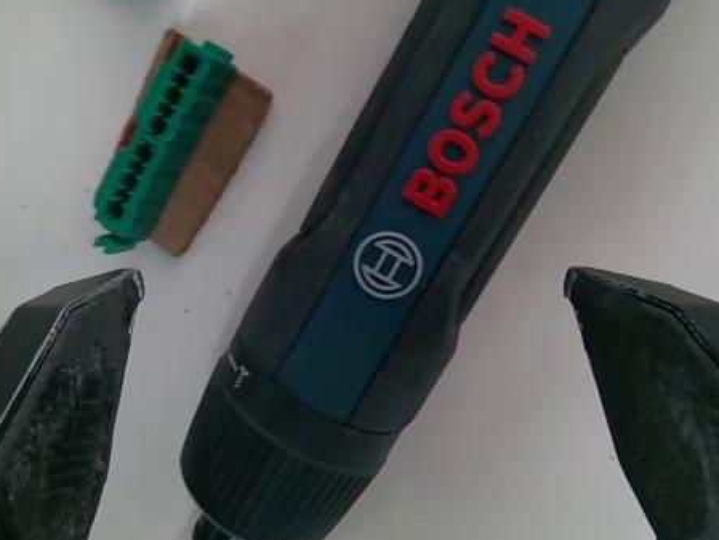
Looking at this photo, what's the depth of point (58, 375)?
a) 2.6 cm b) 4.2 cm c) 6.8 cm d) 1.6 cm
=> c
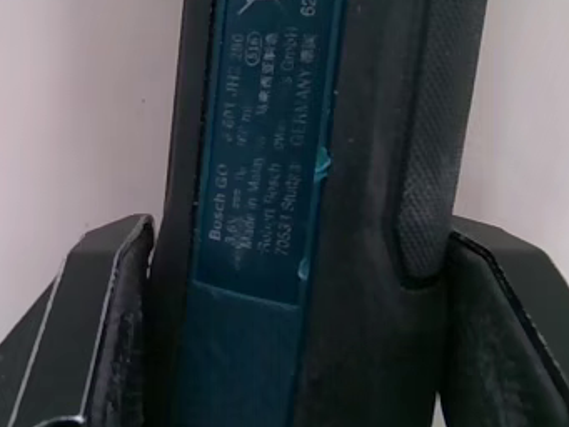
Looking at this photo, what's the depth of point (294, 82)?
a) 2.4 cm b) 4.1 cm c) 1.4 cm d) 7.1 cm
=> d
